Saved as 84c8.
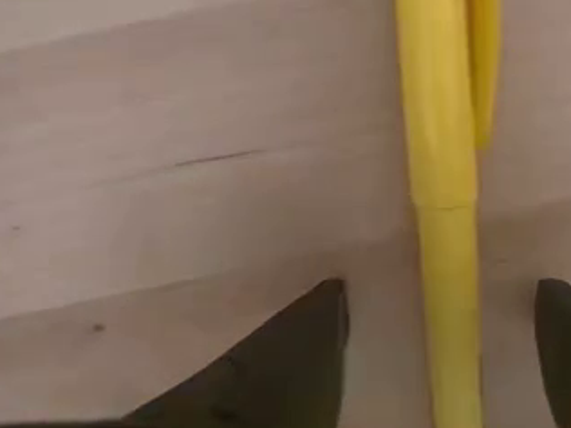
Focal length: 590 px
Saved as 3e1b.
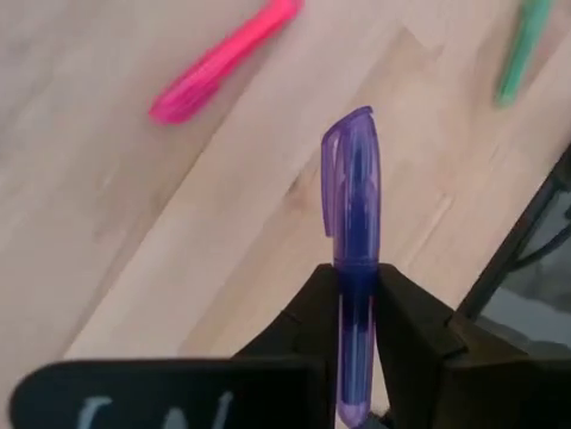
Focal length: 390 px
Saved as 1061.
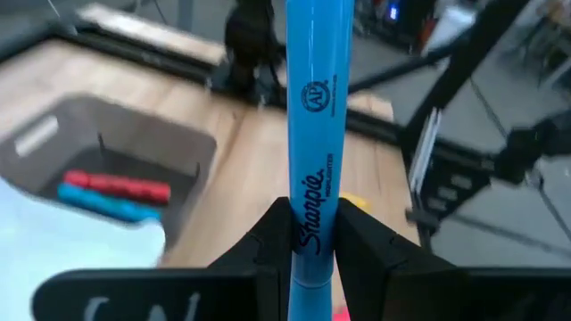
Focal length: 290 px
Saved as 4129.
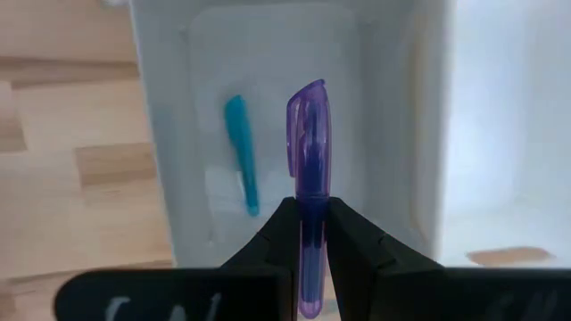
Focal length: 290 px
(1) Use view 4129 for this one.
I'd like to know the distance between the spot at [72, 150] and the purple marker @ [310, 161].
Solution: 7.5 inches
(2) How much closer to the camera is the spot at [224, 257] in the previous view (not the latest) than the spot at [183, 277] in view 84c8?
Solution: 2.0 inches
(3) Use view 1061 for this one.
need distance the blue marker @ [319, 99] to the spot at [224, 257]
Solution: 1.8 inches
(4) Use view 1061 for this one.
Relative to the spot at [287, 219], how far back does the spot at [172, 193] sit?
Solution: 12.1 inches
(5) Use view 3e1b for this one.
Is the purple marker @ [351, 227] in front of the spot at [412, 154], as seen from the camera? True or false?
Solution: True
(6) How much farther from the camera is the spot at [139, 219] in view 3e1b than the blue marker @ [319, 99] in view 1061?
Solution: 4.4 inches
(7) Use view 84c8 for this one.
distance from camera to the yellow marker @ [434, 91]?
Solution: 3.6 inches
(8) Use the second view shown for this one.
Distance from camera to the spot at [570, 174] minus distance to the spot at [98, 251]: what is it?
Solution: 2.1 inches
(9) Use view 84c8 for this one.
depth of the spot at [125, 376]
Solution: 4.7 inches
